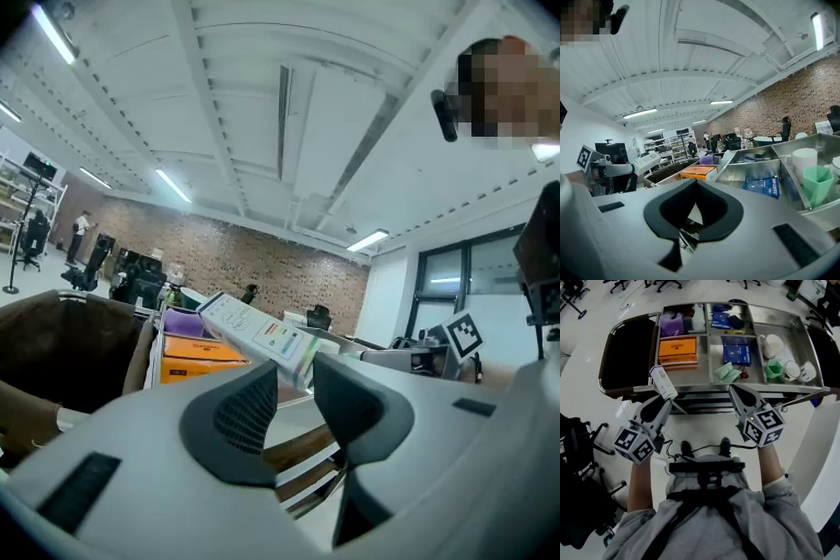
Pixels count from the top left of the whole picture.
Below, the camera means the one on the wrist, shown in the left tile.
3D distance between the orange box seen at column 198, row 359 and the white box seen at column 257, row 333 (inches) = 8.1
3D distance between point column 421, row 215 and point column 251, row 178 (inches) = 112.9
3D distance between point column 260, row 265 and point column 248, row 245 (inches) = 21.7
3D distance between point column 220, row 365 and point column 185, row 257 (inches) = 159.9
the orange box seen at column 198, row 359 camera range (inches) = 9.9
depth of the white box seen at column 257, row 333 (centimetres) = 11.6
